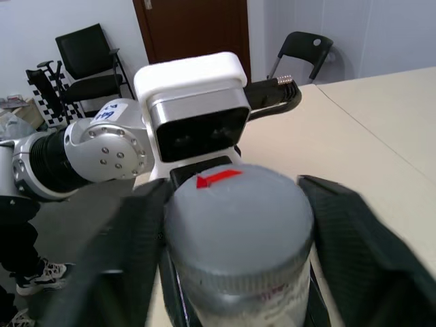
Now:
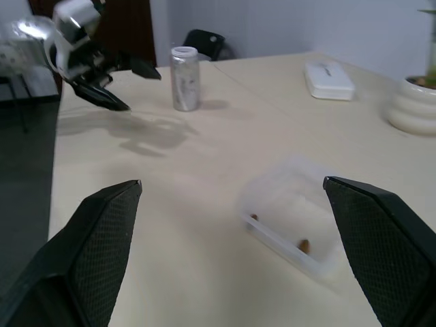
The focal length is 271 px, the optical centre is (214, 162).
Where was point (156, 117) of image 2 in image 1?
hidden
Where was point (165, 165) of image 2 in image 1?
hidden
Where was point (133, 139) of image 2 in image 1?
hidden
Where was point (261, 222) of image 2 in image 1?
out of view
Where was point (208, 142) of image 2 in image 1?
hidden
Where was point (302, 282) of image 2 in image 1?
out of view
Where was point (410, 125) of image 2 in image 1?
out of view
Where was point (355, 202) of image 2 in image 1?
on the gripper
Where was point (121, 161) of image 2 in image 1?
hidden
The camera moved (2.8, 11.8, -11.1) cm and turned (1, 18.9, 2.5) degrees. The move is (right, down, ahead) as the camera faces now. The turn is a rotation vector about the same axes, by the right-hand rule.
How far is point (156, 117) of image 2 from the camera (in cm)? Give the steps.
Same point in image 1: hidden, so can't triangulate
Depth by eye: about 47.3 cm
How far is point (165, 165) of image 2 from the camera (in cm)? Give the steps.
Same point in image 1: hidden, so can't triangulate
Depth by eye: about 35.7 cm
